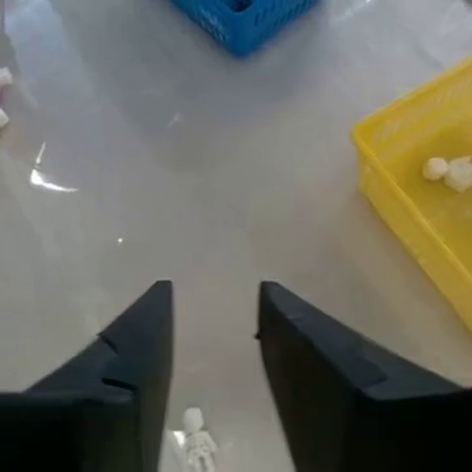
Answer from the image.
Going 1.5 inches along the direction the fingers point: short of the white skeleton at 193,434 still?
yes
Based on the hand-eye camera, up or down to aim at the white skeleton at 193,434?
down
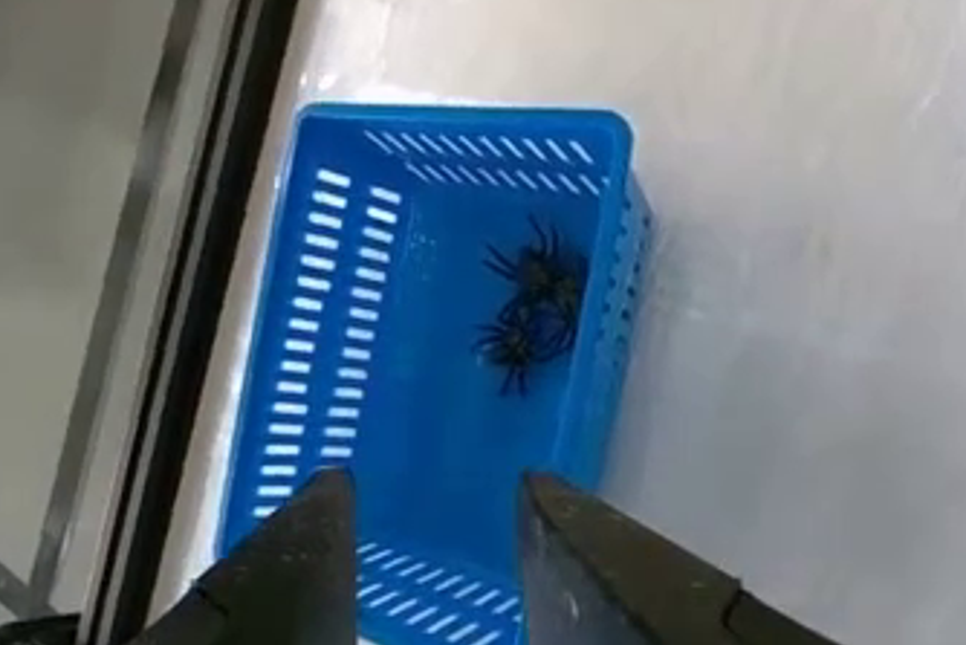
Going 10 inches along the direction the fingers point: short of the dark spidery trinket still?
no
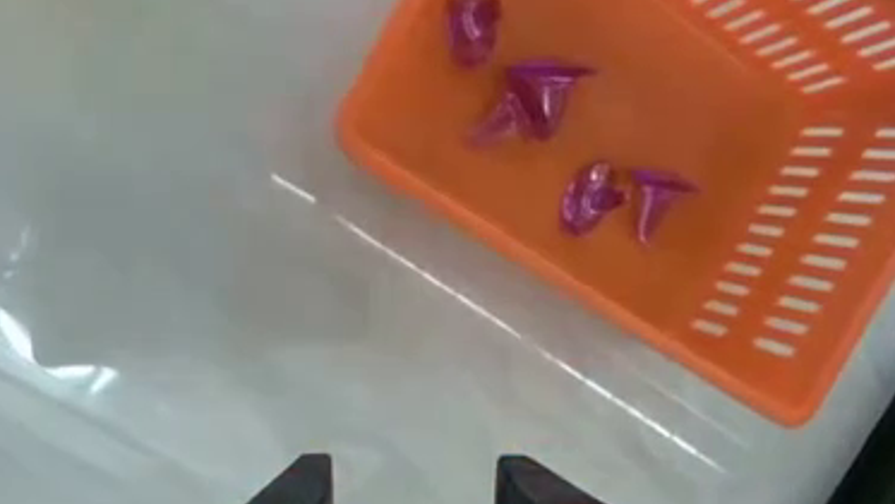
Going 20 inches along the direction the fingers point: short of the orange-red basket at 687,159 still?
no
